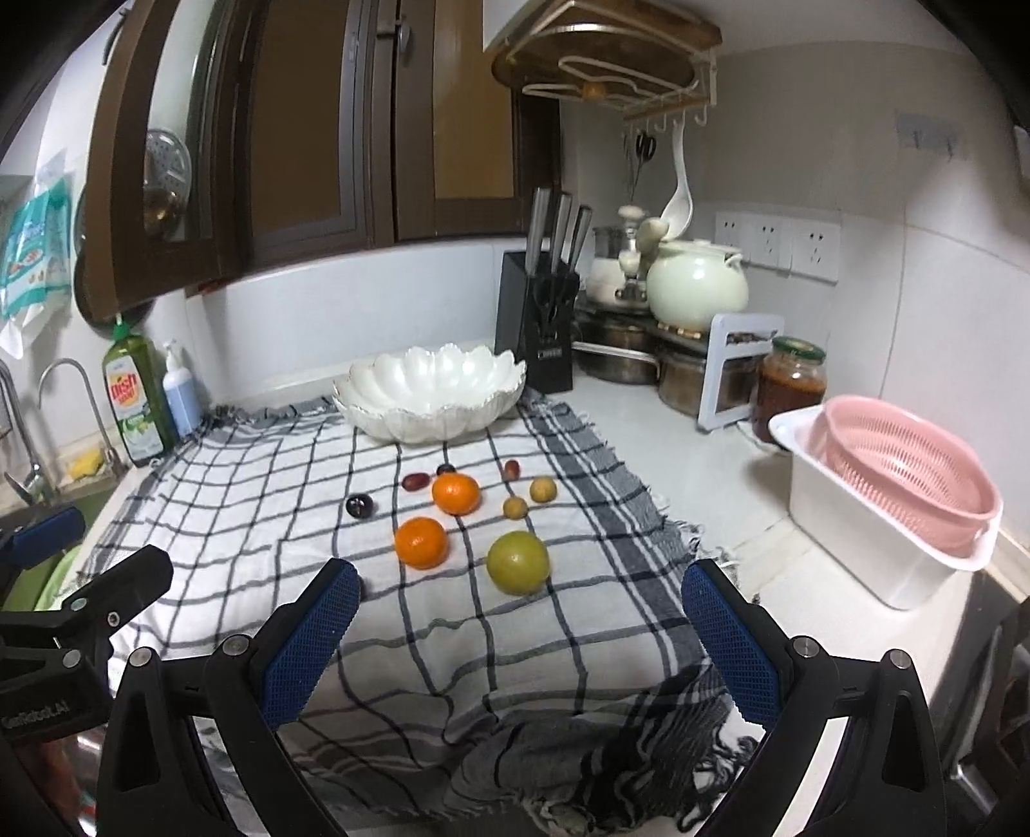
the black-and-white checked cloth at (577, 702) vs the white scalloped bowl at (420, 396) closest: black-and-white checked cloth
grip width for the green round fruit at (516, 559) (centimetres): 5
